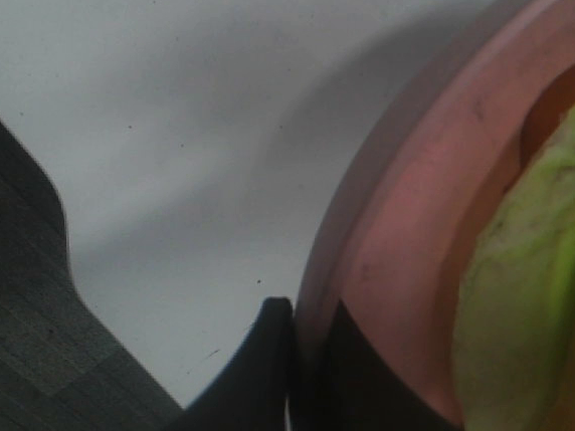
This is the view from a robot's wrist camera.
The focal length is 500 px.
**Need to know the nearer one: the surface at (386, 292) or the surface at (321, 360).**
the surface at (321, 360)

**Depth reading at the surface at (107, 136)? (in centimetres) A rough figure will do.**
21 centimetres

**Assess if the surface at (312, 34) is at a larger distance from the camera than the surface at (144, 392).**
no

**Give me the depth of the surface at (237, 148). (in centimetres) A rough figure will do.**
22 centimetres

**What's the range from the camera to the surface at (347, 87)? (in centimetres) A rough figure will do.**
23 centimetres

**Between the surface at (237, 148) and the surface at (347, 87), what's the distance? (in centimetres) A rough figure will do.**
6 centimetres

